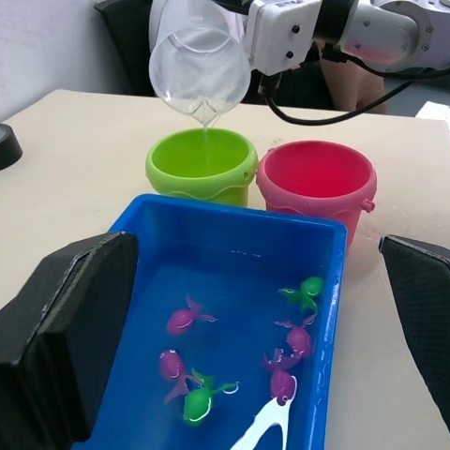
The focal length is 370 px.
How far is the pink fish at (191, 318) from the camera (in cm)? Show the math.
Actual size ≈ 3.1 cm
Edges: (179, 334), (202, 307)
Apparent size = sqrt((202 - 179)^2 + (334 - 307)^2) = 35 px
Depth = focal length * actual size / apparent size = 370 * 3.1 / 35 = 32.8 cm
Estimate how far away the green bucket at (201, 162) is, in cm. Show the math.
Actual size ≈ 11.8 cm
Edges: (148, 155), (255, 171)
Apparent size = sqrt((255 - 148)^2 + (171 - 155)^2) = 108 px
Depth = focal length * actual size / apparent size = 370 * 11.8 / 108 = 40.4 cm
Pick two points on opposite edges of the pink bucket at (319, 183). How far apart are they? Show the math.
Actual size ≈ 12.4 cm
Edges: (263, 158), (373, 208)
Apparent size = sqrt((373 - 263)^2 + (208 - 158)^2) = 121 px
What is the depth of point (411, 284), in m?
0.083
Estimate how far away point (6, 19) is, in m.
0.711
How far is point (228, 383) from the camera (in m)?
0.273
